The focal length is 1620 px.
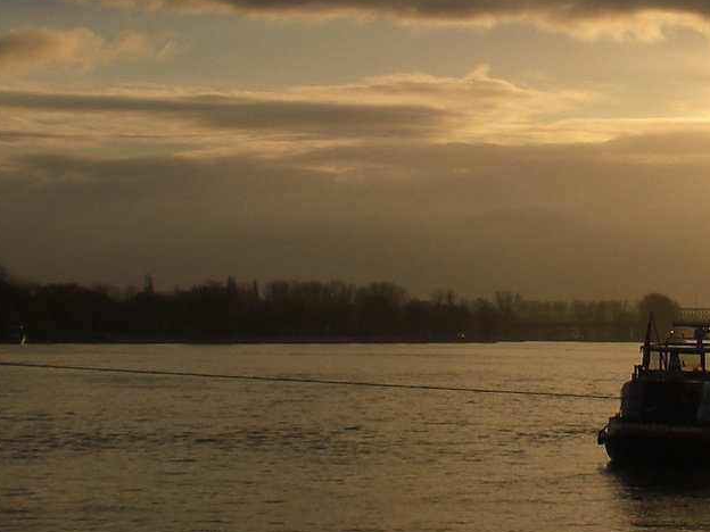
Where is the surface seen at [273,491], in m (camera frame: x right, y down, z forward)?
(-2.15, 6.12, 44.32)

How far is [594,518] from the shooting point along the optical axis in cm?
3734

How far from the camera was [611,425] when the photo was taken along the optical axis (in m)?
51.3

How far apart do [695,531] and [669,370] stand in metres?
20.7

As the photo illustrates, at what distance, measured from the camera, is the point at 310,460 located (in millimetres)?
55212

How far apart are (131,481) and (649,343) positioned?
61.3 feet

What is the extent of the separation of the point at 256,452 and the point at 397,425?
16868 millimetres

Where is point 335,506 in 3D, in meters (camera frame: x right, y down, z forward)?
(-0.46, 5.94, 40.23)

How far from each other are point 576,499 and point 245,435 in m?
27.5

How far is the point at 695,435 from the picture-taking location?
50.8m

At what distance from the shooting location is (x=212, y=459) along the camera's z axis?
182ft

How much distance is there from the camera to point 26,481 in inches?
1851

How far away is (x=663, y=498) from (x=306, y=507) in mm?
10086

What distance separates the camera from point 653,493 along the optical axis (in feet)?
147

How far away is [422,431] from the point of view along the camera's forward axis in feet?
231

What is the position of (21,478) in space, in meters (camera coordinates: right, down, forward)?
(-9.53, 6.14, 48.08)

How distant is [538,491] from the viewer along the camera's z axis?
44564mm
